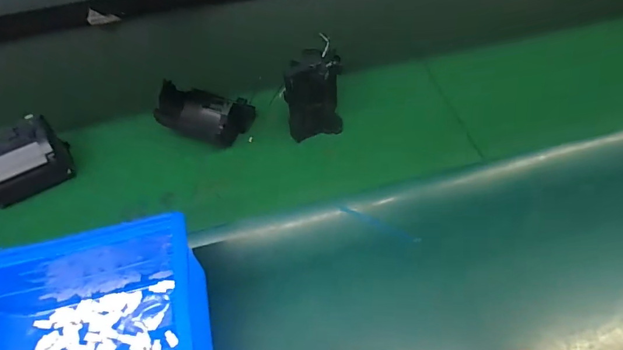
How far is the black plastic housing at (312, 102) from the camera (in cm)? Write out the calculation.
Edge pixels: (311, 49), (312, 137)
True size ≈ 7.2 cm
Size in pixels = √((312 - 311)² + (137 - 49)²) = 88 px
Focal length ≈ 390 px
Distance from the camera = focal length · true size / size in pixels = 390 · 7.2 / 88 = 31.9 cm
